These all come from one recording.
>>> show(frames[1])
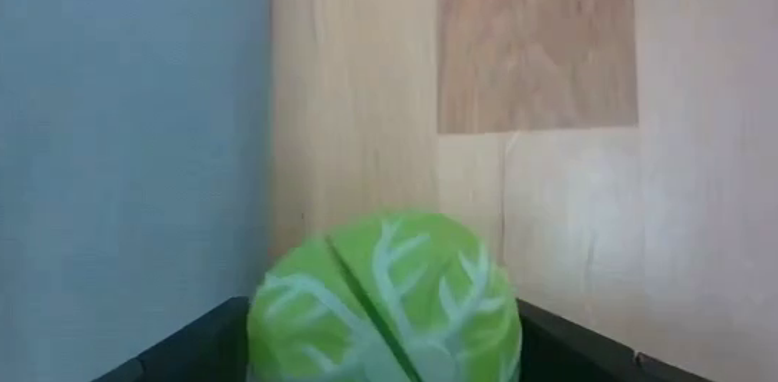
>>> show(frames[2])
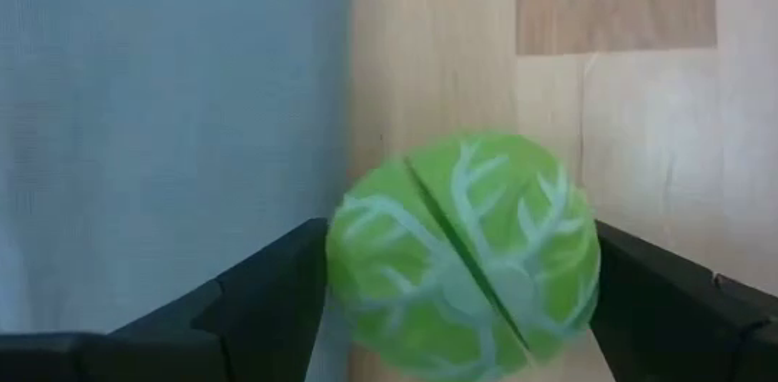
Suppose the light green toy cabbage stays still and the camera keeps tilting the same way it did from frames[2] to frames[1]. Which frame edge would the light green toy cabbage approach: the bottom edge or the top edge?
the bottom edge

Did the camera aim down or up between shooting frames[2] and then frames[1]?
up

